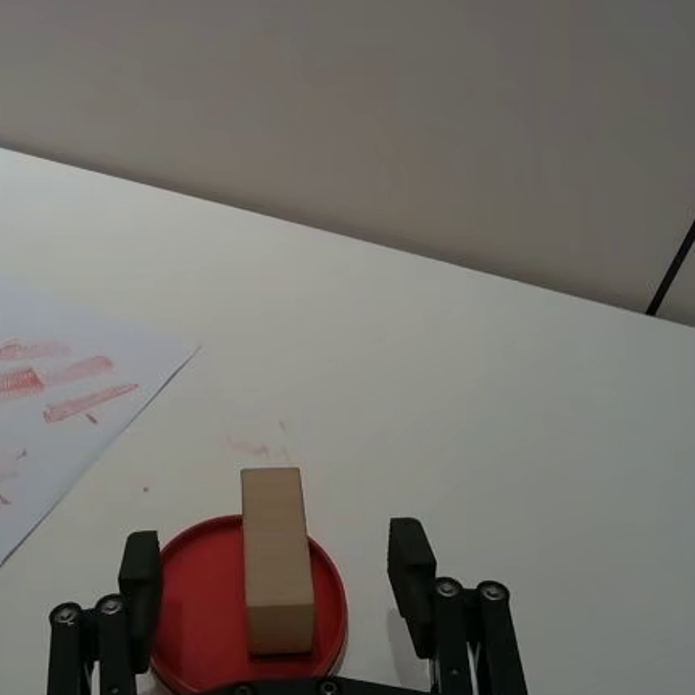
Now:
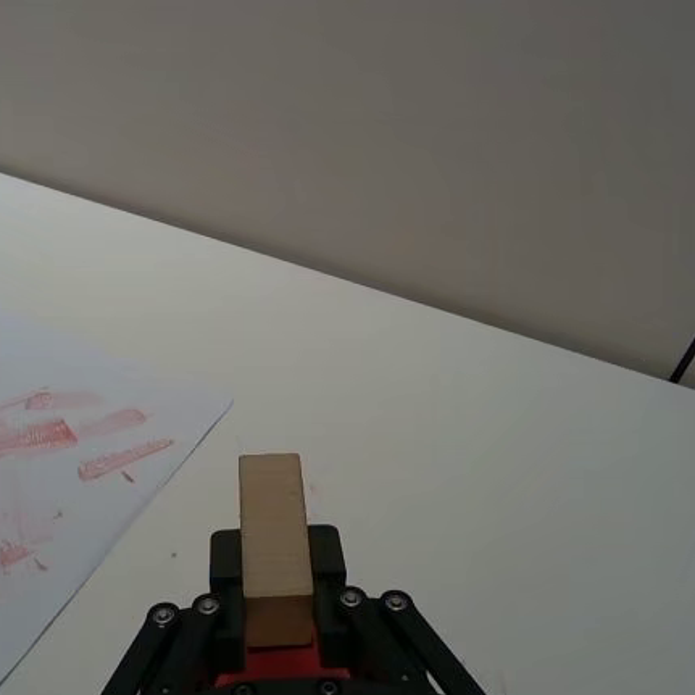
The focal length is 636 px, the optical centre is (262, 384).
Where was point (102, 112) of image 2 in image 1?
[73, 73]
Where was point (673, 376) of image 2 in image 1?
[649, 309]
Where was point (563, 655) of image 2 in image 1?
[517, 572]
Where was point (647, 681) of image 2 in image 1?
[599, 594]
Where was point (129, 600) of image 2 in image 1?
[92, 530]
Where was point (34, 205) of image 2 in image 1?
[12, 171]
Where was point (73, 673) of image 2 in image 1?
[31, 596]
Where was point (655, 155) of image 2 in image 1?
[621, 82]
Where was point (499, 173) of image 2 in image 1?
[465, 111]
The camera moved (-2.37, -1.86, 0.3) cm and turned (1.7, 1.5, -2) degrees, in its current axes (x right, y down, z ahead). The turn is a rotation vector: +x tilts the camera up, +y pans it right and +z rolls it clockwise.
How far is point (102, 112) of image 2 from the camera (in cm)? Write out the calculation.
In image 1: (73, 73)
Lens distortion: small
Corrected for the turn = (73, 73) rotated by (-1.7, -1.5, 2) degrees = (68, 87)
Disparity in x = 68 - 102 = -34 px
Pixels from centre = 68 - 262 = -194 px
Depth = (focal length * move right - pixels from centre * move ahead) / disparity = (636 * (-2.37) - (-194) * 0.3) / (-34) = (-1507.32 - (-58.2)) / (-34) = -1449.12 / (-34) = 42.6 cm
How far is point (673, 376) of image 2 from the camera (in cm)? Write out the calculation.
In image 1: (649, 309)
Lens distortion: small
Corrected for the turn = (649, 309) rotated by (-1.7, -1.5, 2) degrees = (628, 342)
Disparity in x = 628 - 673 = -45 px
Pixels from centre = 628 - 262 = 366 px
Depth = (focal length * move right - pixels from centre * move ahead) / disparity = (636 * (-2.37) - 366 * 0.3) / (-45) = (-1507.32 - 109.8) / (-45) = -1617.12 / (-45) = 35.9 cm
